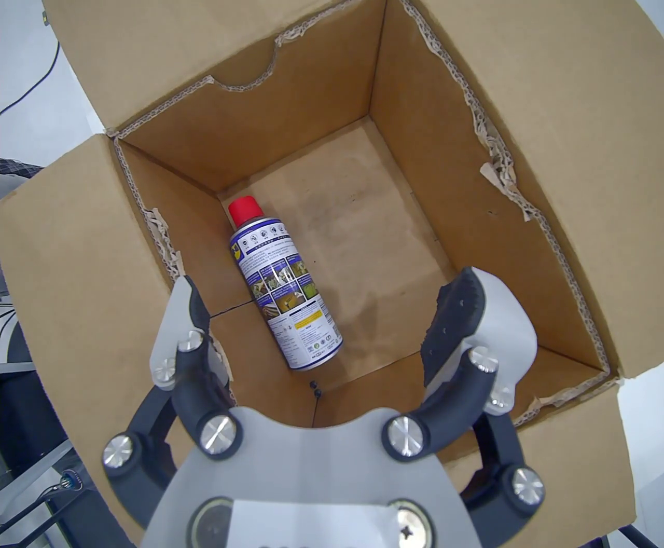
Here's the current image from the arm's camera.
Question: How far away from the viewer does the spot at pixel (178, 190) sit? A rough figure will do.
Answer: 22 cm, roughly.

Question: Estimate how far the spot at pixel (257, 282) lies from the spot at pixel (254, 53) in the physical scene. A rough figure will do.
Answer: Around 19 cm.

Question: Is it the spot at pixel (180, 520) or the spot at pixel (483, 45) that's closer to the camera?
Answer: The spot at pixel (180, 520) is nearer.

